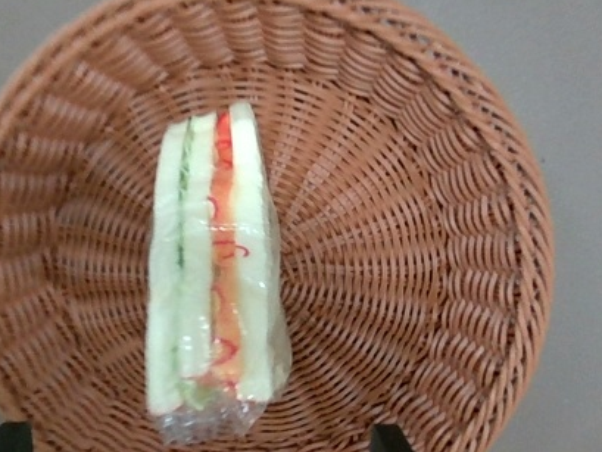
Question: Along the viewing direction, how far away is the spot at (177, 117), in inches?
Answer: 11.9 inches

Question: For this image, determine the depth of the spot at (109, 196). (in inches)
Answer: 12.1 inches

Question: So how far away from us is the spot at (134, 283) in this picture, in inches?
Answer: 12.3 inches

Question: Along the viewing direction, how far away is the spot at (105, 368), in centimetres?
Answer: 32.4 centimetres

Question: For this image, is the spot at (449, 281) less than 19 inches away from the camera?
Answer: Yep

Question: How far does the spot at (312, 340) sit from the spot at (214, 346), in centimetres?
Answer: 12.4 centimetres

